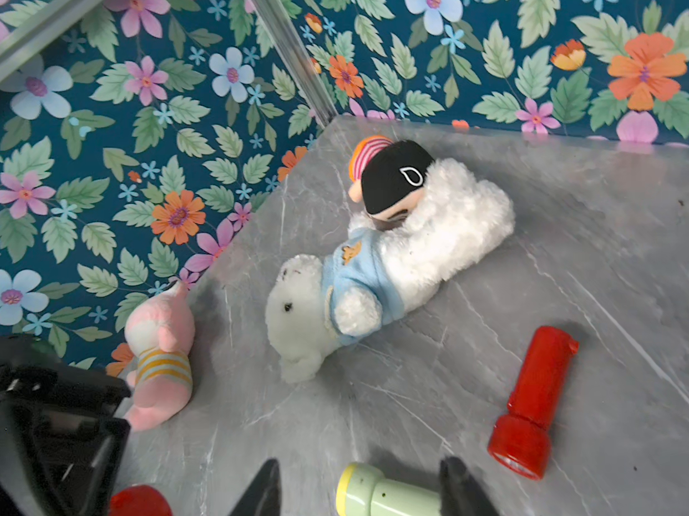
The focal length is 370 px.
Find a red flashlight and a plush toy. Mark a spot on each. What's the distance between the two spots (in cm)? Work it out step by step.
Red flashlight: pixel (520, 444), depth ≈ 29.9 cm
Plush toy: pixel (357, 272), depth ≈ 39.8 cm
Offset in the image plane ≈ 17.9 cm
Depth offset = 39.8 - 29.9 = 9.9 cm
Straight-line distance = √(offset in the image plane² + depth offset²) = √(17.9² + 9.9²) = 20.5 cm
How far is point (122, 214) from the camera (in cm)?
64.6
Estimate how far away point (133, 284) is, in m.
0.687
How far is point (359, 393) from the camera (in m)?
0.431
